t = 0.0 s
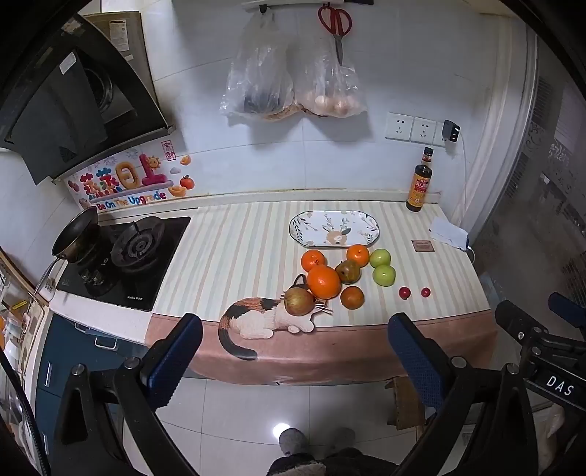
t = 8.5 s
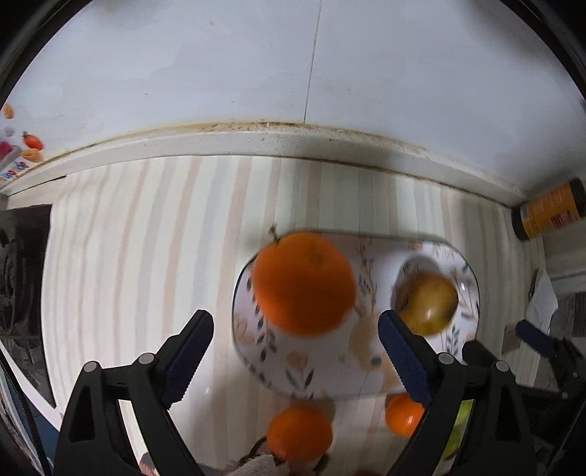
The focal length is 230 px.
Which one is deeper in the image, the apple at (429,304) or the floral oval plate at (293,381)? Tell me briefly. The floral oval plate is further.
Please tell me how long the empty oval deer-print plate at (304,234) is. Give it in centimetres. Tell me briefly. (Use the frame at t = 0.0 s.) Approximately 29.0 cm.
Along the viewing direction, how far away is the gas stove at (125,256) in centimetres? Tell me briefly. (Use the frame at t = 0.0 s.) Approximately 67.3 cm.
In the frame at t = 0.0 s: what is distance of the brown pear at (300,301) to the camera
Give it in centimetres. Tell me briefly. Roughly 50.4 cm from the viewpoint.
